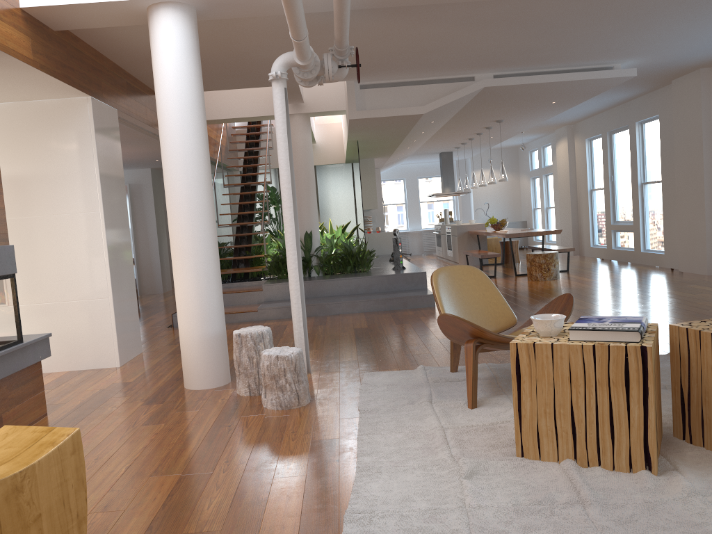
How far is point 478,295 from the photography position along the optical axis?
4050 millimetres

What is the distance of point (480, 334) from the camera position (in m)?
3.43

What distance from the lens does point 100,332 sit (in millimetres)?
5229

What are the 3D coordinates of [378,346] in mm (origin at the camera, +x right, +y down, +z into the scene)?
(193, 680, 5269)

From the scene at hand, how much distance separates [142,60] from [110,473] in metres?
4.11

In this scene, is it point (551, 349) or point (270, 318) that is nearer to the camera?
point (551, 349)

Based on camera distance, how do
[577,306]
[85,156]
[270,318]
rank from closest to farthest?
[85,156]
[577,306]
[270,318]

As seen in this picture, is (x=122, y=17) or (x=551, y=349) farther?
(x=122, y=17)

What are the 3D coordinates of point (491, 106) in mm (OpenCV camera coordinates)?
(1880, -2237, 8571)

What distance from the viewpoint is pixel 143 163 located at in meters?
10.7

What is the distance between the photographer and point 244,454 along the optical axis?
299 centimetres

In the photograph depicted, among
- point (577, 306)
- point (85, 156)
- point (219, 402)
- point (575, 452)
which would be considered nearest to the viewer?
point (575, 452)

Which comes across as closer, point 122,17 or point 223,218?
point 122,17

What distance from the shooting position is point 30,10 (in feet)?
13.3

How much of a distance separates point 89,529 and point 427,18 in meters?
4.43

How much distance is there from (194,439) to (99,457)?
465 millimetres

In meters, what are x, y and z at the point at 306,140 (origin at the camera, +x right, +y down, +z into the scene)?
(-0.67, -1.71, 8.36)

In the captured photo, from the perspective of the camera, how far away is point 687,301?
6327mm

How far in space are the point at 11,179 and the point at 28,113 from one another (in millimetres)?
563

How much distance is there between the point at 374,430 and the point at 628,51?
18.5 feet

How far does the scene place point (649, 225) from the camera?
10.1m

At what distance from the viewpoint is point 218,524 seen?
2.29m

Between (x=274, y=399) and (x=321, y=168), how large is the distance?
9426mm
